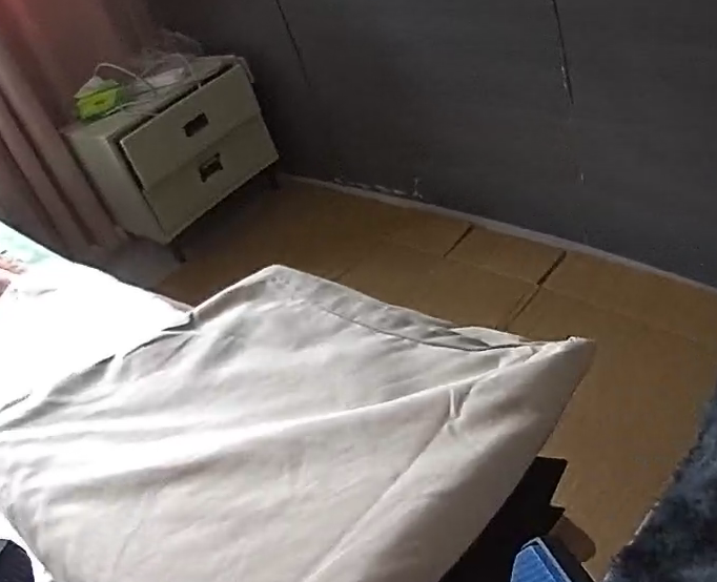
<question>Depth to the spot at [374, 237], please. (Unit: m)</question>
<answer>Approx. 1.56 m.</answer>
<question>How far is the spot at [327, 461] away from the spot at [374, 237], in m?</question>
<answer>Approx. 1.21 m.</answer>
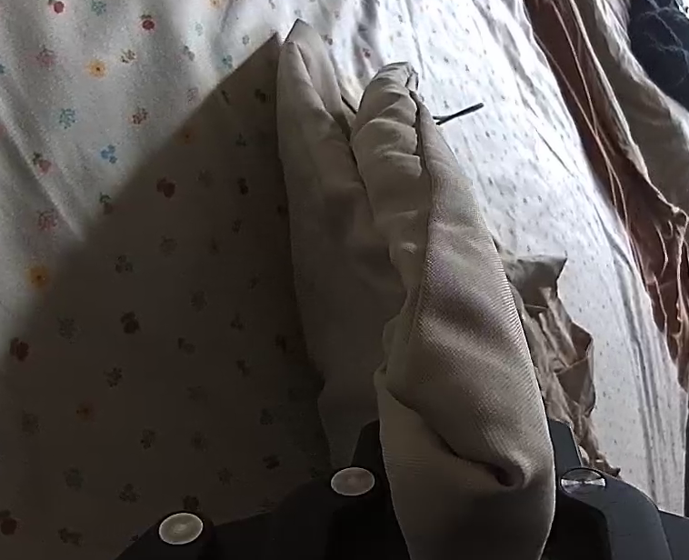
<question>Depth to the spot at [671, 61], please. (Unit: m)</question>
<answer>Approx. 0.99 m.</answer>
<question>How far is the spot at [539, 325] away from the spot at [544, 173], in m?</question>
<answer>Approx. 0.23 m.</answer>
